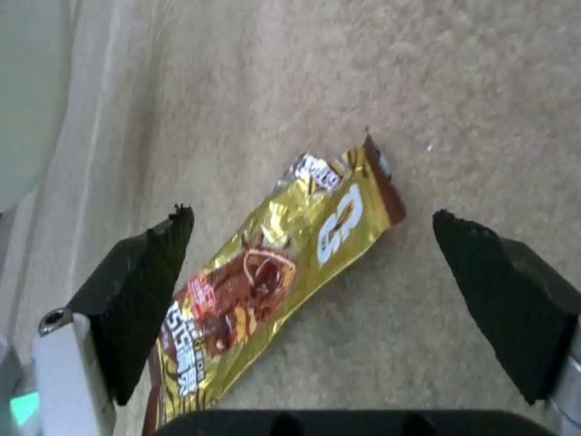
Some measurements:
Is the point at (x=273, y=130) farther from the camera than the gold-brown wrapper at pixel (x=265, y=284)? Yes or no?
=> yes
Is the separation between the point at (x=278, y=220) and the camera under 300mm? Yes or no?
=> yes
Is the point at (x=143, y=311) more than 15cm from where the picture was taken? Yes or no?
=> no
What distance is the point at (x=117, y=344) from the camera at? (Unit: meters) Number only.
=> 0.072
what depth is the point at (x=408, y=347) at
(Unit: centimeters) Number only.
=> 14.8
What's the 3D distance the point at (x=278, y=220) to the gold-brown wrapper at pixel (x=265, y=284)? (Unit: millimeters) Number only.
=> 31
